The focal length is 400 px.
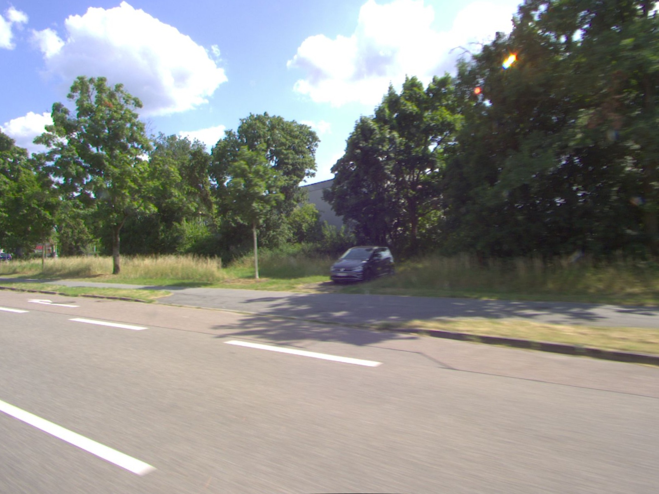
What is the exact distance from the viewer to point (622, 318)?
8.21 meters

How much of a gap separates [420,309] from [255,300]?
231 inches

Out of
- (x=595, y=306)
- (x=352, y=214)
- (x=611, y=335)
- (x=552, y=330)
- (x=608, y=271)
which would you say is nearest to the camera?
(x=611, y=335)

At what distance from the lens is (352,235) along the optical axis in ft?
118

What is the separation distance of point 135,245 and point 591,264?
174ft

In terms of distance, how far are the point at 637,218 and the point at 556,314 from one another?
10252mm

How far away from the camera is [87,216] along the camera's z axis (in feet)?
85.2

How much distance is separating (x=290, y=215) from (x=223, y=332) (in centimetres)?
3371

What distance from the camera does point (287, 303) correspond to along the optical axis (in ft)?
42.5

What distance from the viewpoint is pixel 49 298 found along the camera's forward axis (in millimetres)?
16465

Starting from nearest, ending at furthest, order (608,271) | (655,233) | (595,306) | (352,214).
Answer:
(595,306), (608,271), (655,233), (352,214)

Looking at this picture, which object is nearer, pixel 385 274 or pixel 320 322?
pixel 320 322

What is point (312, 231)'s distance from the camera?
42.6 metres

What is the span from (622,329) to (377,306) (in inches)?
230

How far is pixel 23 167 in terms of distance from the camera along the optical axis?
3956cm

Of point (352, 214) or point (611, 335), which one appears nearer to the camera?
point (611, 335)

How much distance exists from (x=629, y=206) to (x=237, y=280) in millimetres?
17686

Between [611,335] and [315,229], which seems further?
[315,229]

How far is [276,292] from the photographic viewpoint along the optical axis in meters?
15.6

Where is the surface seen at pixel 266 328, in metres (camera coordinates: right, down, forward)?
(-1.38, 1.73, 8.98)

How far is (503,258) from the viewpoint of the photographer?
17.4 meters

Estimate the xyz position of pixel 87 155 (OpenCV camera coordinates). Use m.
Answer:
(-17.06, -6.22, 29.88)

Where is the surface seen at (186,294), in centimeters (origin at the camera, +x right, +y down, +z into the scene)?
(-558, 181, 1625)
